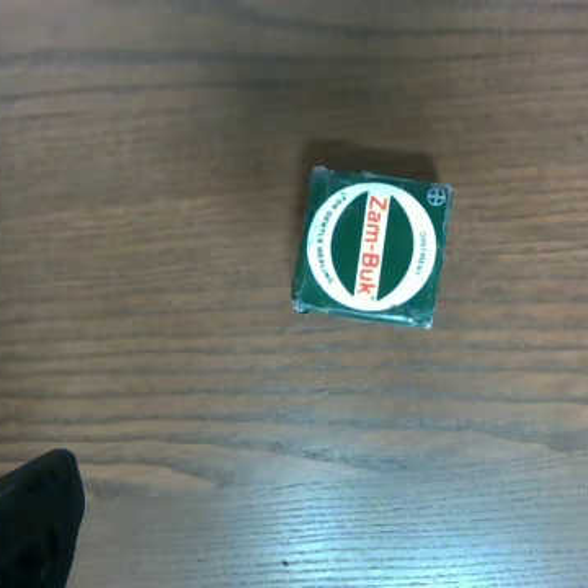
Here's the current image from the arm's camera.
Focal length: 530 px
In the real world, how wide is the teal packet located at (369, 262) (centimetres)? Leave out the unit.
6.1
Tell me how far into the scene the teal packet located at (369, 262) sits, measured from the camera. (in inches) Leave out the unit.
9.1
